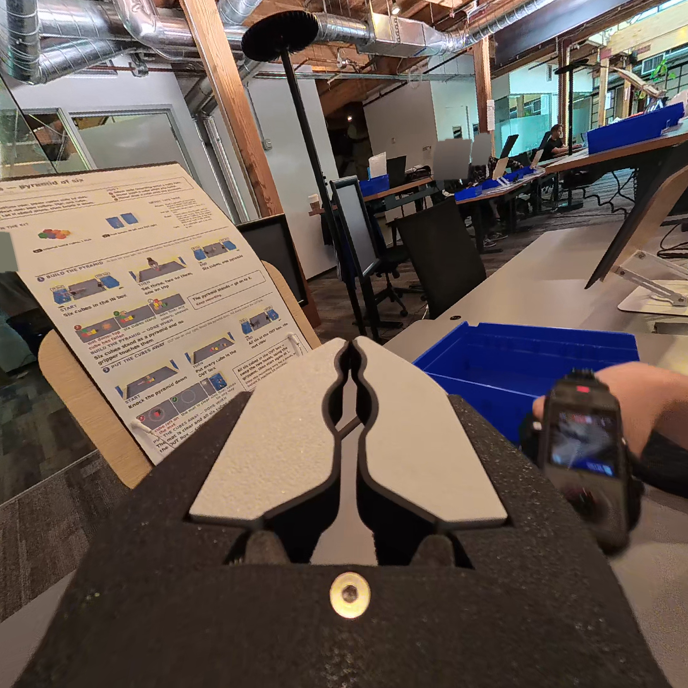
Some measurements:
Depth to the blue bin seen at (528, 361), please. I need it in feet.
2.0 feet
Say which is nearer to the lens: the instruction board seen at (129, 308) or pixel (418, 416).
pixel (418, 416)
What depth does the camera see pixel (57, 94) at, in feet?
9.8 feet
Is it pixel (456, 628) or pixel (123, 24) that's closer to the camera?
pixel (456, 628)
